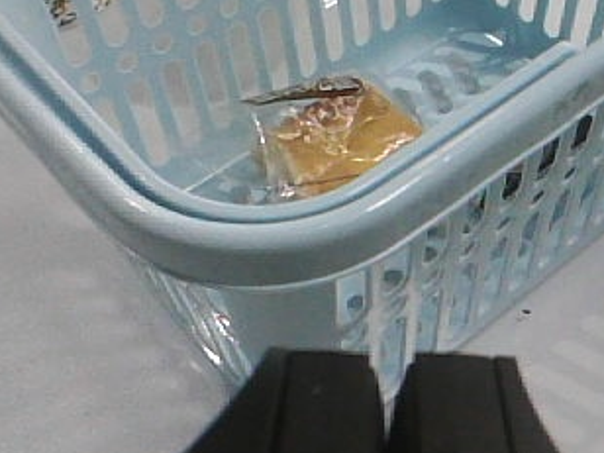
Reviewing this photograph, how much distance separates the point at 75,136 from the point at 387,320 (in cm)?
14.6

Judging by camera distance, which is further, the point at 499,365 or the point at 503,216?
the point at 503,216

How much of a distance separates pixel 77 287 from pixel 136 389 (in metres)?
0.069

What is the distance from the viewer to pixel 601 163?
40.1 cm

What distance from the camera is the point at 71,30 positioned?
42.0 cm

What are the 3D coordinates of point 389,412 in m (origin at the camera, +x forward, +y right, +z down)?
(0.425, 0.039, 0.082)

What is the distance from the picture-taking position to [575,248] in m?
0.449

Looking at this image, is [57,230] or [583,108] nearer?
[583,108]

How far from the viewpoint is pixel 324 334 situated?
33.7 centimetres

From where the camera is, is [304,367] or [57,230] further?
[57,230]

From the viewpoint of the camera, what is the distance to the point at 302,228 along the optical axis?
248 mm

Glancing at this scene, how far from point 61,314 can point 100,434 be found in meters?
0.070

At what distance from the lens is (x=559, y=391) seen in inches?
16.36

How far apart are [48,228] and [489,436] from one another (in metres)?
0.440

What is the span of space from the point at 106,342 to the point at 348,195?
0.236 meters

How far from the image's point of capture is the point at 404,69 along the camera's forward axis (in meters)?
0.544

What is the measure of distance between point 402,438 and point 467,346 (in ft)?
1.131

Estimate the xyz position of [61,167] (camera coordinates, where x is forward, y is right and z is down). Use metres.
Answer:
(0.283, -0.068, -0.017)

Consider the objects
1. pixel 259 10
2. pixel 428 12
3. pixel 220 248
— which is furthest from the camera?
pixel 428 12

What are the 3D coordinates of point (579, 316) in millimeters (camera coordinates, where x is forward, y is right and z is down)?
(439, 129, 42)

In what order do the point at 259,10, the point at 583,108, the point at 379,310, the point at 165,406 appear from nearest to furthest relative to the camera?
1. the point at 583,108
2. the point at 379,310
3. the point at 165,406
4. the point at 259,10

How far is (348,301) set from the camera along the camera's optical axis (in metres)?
0.344

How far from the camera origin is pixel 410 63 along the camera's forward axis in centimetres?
54.6
